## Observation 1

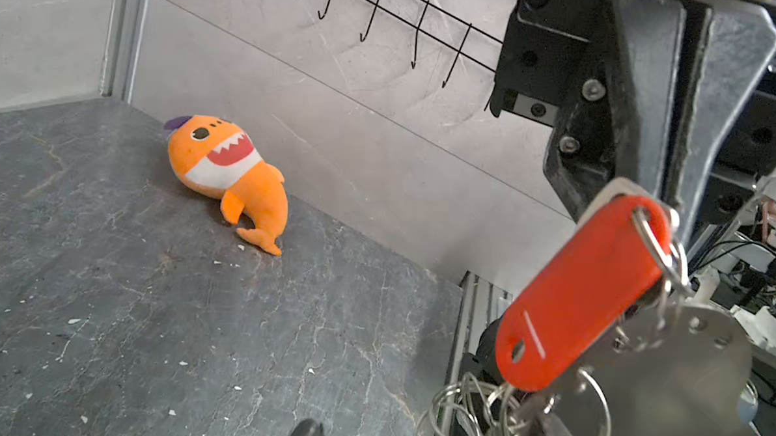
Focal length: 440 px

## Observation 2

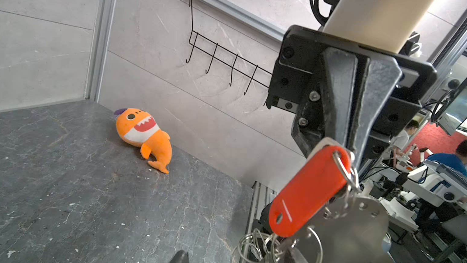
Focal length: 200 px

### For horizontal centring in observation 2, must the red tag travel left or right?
Left

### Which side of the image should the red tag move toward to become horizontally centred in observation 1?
Left

